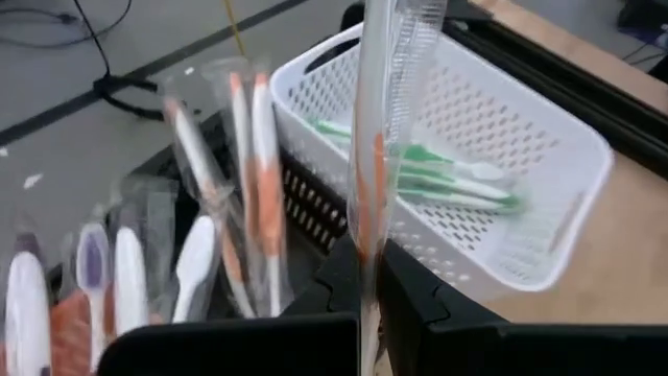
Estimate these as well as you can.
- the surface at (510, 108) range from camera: 251 millimeters
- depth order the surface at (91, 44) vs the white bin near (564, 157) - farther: the surface at (91, 44)
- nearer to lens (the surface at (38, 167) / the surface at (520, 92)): the surface at (520, 92)
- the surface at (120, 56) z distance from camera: 1476 millimeters
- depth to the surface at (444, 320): 59 millimeters
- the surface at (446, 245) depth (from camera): 168 millimeters
